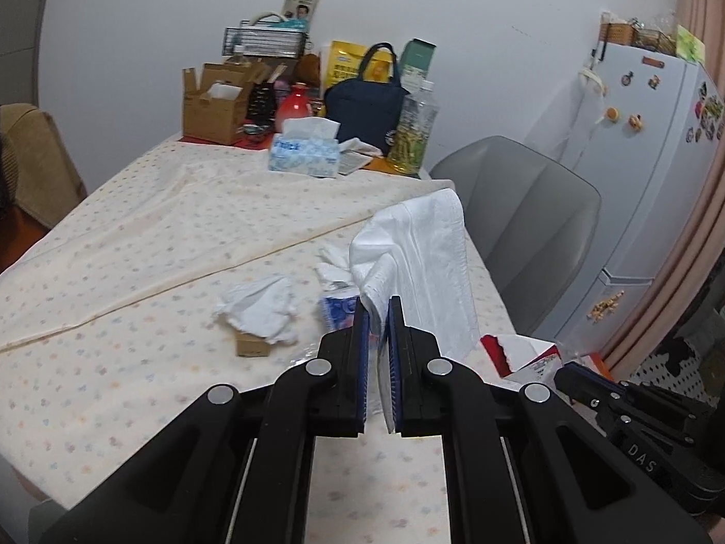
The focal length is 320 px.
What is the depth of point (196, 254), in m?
0.34
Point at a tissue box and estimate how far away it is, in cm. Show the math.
Location: (316, 157)
Edge pixels: (269, 152), (339, 159)
Apparent size = sqrt((339 - 269)**2 + (159 - 152)**2) = 70 px
Real size ~ 13.4 cm
Distance from the camera = focal length * real size / apparent size = 320 * 13.4 / 70 = 61.3 cm
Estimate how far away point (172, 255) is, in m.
0.33
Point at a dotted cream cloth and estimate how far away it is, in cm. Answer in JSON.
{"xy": [148, 334], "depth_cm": 23.3}
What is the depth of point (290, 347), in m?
0.28
